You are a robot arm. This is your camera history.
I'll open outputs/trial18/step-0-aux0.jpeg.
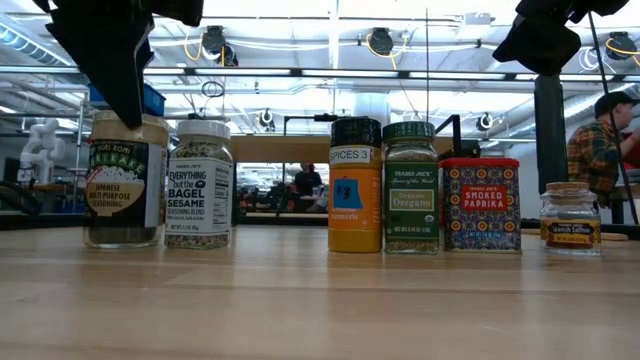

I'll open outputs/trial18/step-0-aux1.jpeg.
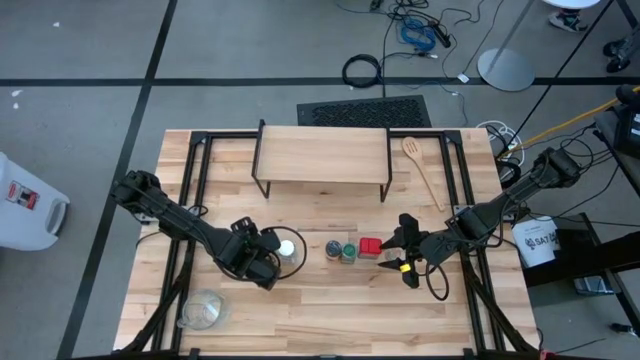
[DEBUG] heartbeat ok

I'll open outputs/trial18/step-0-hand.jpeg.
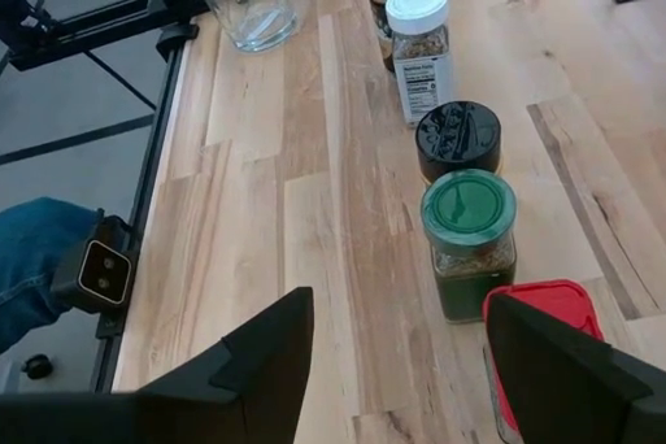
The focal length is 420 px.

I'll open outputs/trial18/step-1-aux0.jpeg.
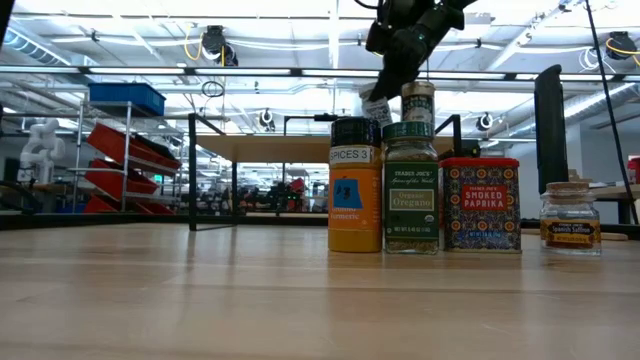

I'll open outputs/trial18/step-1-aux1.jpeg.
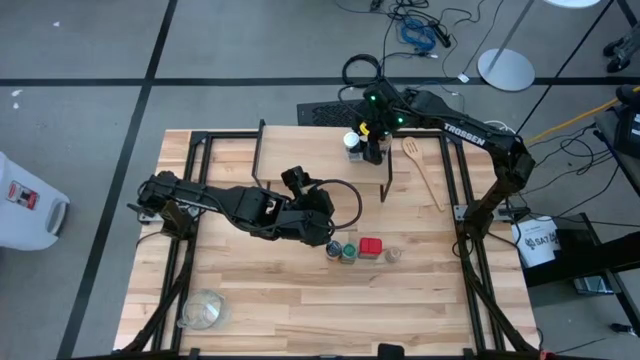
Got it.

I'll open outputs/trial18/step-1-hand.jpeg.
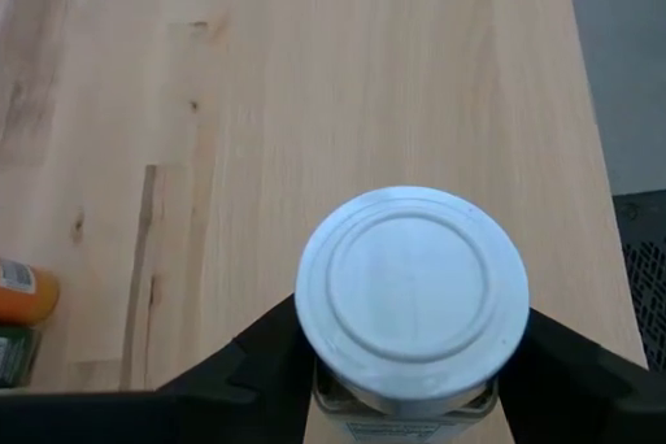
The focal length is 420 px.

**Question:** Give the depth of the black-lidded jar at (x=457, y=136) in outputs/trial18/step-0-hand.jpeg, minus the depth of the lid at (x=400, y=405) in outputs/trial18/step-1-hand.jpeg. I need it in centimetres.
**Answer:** 14.4cm

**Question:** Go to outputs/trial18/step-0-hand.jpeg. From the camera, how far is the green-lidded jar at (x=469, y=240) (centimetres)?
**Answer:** 19.2cm

